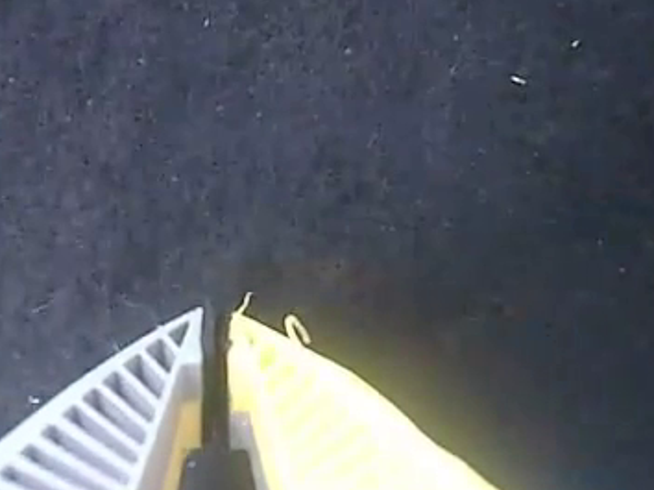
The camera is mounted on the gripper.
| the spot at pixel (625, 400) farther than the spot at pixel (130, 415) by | 3 cm. |
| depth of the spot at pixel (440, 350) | 14 cm. |
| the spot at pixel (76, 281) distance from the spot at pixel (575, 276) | 8 cm. |
